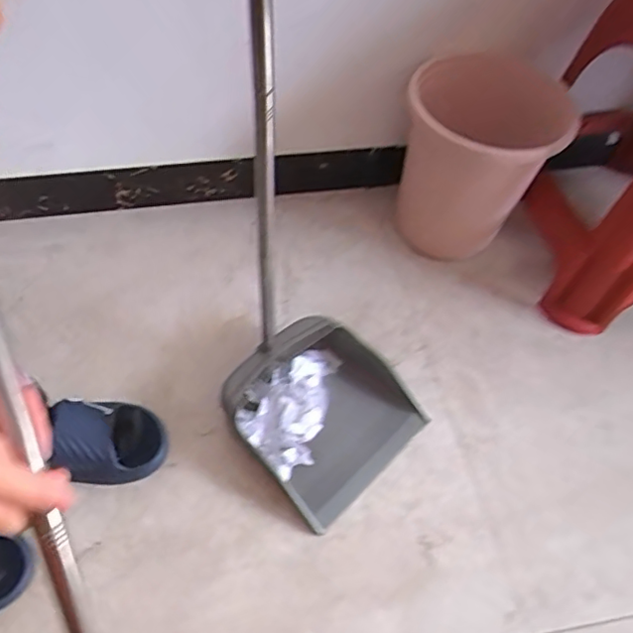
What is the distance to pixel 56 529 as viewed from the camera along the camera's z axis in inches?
13.01

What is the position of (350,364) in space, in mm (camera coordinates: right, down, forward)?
(51, 75, 897)

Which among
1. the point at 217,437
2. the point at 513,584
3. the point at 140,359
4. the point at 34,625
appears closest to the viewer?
the point at 34,625

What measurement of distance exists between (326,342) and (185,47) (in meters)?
0.492

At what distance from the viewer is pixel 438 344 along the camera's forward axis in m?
0.950

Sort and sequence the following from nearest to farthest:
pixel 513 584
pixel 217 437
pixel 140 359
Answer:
pixel 513 584
pixel 217 437
pixel 140 359

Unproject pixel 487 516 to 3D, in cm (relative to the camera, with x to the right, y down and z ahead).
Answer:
(23.1, 27.2, 79.9)

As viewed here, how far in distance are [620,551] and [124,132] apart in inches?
38.24

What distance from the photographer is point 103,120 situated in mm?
974

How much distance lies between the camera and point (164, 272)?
1.005 m

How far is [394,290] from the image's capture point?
1.005 metres

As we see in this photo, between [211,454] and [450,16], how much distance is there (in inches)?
32.98

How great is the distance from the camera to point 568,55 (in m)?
0.939

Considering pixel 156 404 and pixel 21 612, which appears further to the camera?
pixel 156 404

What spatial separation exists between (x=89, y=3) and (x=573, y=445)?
0.972 m

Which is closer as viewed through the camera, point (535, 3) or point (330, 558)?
point (330, 558)

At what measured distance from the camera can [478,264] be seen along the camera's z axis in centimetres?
106.3

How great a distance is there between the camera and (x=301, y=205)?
1.106 m

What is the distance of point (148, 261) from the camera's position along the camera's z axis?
1015 mm

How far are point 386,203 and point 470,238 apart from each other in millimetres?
173

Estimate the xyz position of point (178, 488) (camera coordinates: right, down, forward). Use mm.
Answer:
(-188, 234, 771)

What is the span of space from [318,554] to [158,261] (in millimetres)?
562

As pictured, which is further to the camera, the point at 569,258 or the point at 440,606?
the point at 569,258
